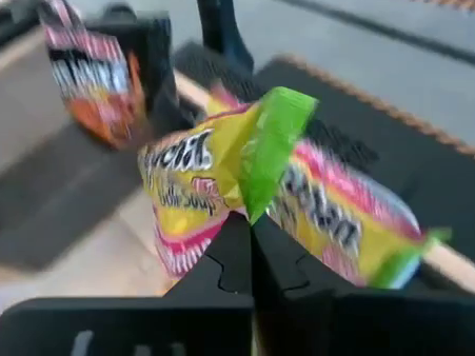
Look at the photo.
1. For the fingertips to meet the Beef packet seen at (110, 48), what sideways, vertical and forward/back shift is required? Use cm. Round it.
Expressed in the hand's own frame, the displacement to the Beef packet seen at (110, 48) is 8 centimeters left, 5 centimeters up and 16 centimeters forward.
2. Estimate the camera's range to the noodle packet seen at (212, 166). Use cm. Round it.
Looking through the camera, the noodle packet seen at (212, 166) is about 12 centimeters away.
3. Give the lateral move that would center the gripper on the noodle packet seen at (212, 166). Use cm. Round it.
Taken left-right from the claw, the noodle packet seen at (212, 166) is located 1 centimeter left.
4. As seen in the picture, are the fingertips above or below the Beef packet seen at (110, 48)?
The fingertips appear below the Beef packet seen at (110, 48) in the picture.
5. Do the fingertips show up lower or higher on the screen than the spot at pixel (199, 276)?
In the image, the fingertips appear higher than the spot at pixel (199, 276).
